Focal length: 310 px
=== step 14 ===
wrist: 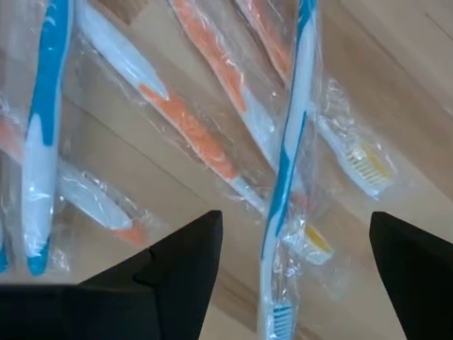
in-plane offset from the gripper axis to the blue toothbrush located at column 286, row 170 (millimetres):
2 to the left, 6 up
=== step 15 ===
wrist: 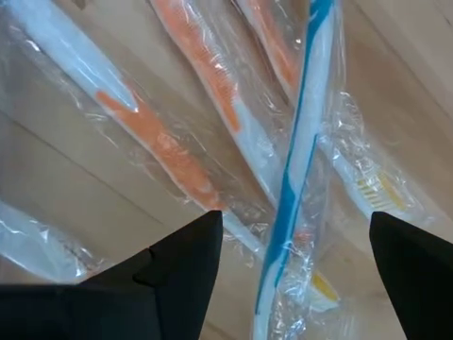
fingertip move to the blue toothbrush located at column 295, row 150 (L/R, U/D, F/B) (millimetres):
1 to the left, 24 up, 11 forward
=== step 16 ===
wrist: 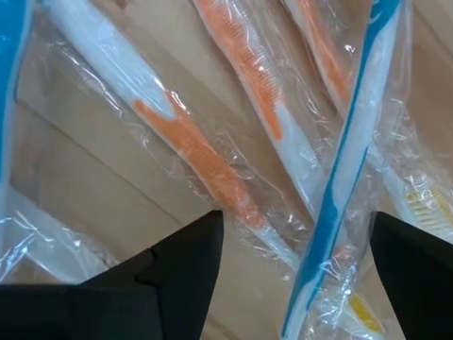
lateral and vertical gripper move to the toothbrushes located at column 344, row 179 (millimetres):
15 to the right, 17 up
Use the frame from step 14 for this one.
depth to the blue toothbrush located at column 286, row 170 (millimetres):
142
